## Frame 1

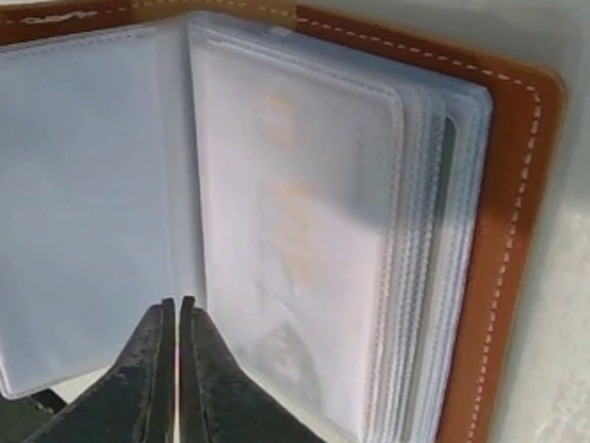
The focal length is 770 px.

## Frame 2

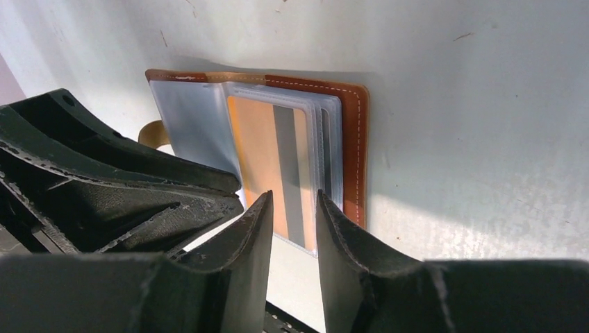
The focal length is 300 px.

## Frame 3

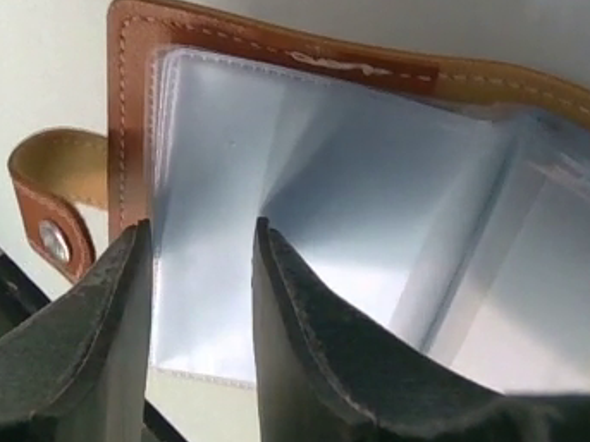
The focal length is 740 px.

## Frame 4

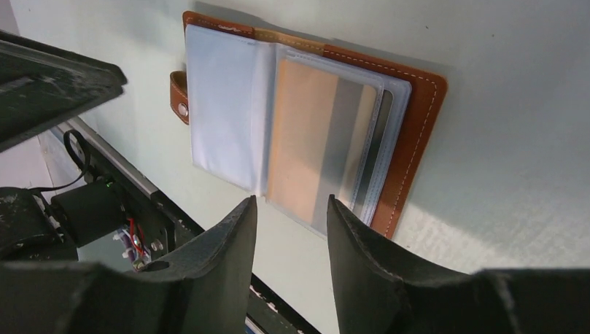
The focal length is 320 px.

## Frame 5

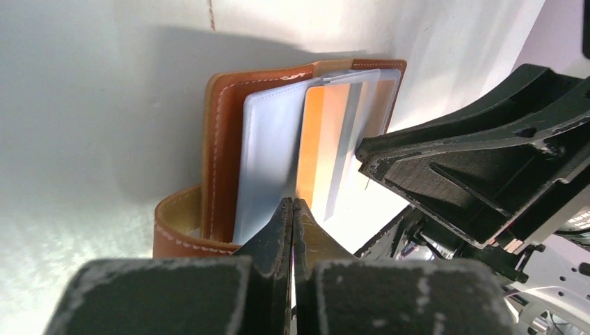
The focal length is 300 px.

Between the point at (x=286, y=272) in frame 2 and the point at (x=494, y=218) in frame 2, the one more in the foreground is the point at (x=494, y=218) in frame 2.
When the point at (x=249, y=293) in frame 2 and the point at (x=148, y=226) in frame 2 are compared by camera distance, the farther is the point at (x=148, y=226) in frame 2.
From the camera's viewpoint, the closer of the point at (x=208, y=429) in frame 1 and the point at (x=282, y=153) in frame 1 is the point at (x=208, y=429) in frame 1.
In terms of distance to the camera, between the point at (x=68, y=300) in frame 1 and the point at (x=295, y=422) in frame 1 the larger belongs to the point at (x=68, y=300) in frame 1.
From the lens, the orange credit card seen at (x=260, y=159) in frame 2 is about 167 millimeters away.
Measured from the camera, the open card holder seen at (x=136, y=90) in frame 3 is 135 millimeters away.
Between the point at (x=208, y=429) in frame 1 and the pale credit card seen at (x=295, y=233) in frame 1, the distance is 91 millimeters.
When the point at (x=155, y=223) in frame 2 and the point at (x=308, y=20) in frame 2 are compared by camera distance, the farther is the point at (x=155, y=223) in frame 2.
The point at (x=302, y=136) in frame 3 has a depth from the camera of 135 millimeters.
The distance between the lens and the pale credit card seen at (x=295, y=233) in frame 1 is 173 millimeters.
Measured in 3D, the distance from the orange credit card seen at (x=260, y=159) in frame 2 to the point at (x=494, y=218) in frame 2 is 113 millimeters.
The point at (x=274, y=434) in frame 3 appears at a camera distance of 105 millimeters.
